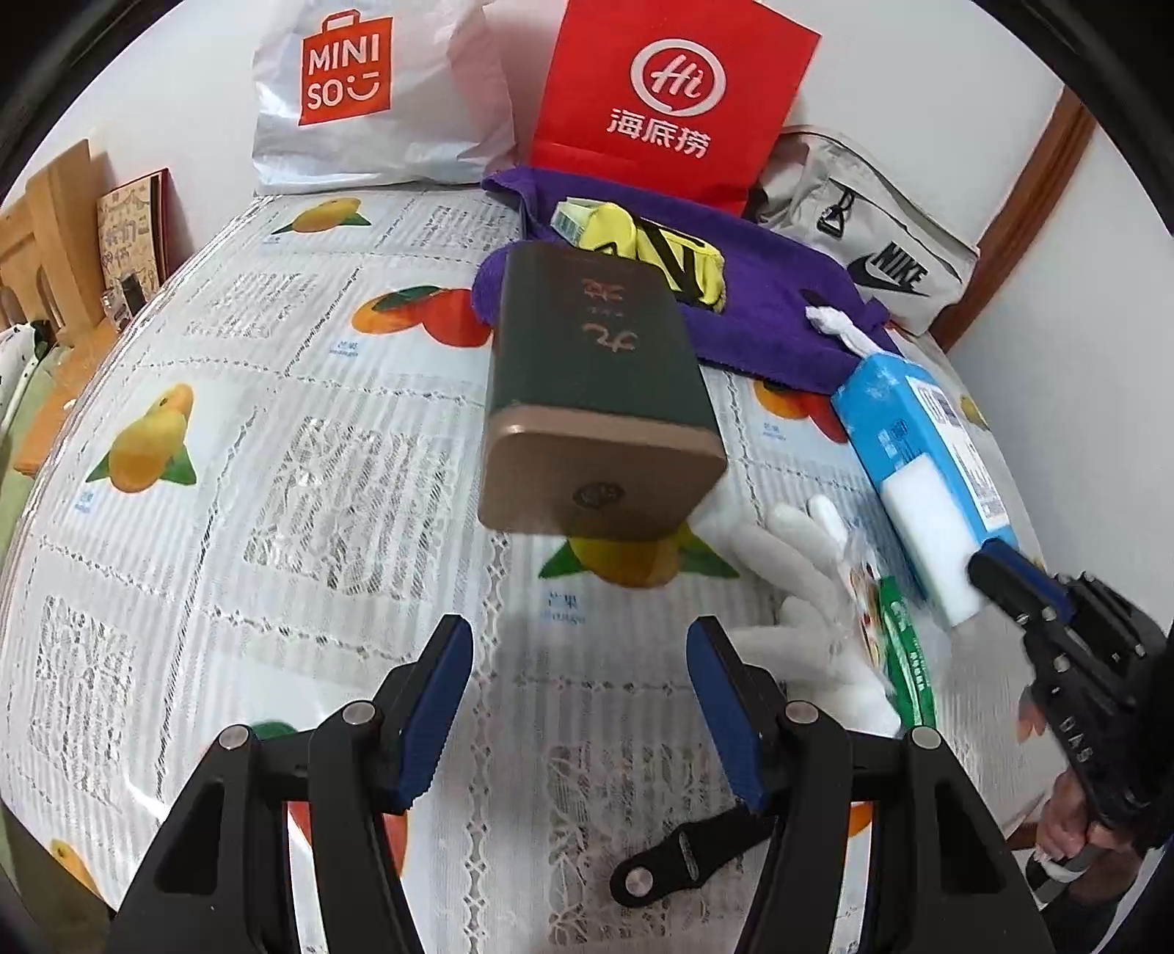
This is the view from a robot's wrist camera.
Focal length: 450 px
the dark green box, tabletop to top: 2.4 inches
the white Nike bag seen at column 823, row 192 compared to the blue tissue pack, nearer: the blue tissue pack
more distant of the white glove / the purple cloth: the purple cloth
